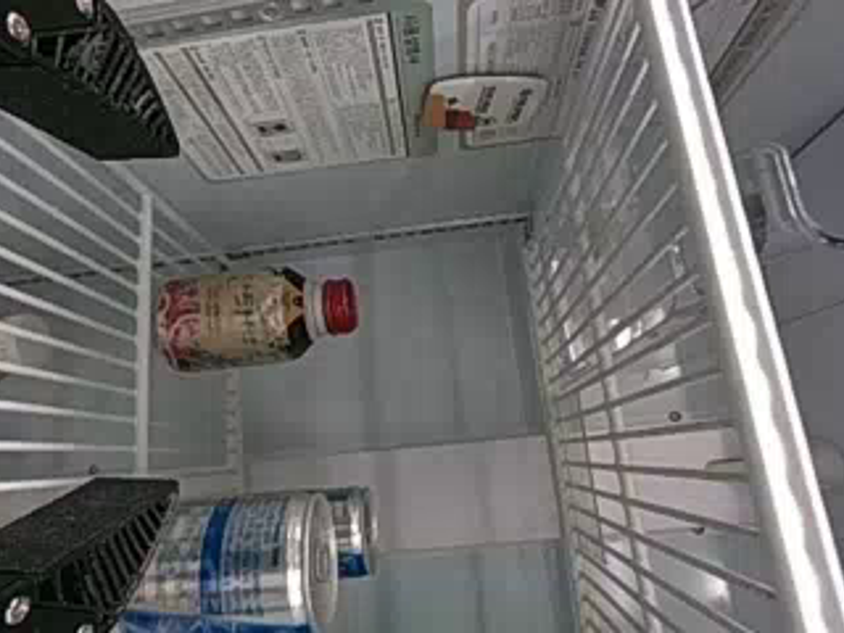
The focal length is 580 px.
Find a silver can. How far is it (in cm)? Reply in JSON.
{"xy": [349, 499], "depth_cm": 34.0}
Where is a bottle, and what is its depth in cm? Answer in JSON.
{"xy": [246, 320], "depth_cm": 36.6}
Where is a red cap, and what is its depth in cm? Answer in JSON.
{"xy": [338, 294], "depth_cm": 37.7}
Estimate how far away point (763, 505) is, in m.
0.15
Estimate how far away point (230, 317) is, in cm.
36.7
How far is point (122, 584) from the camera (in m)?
0.14
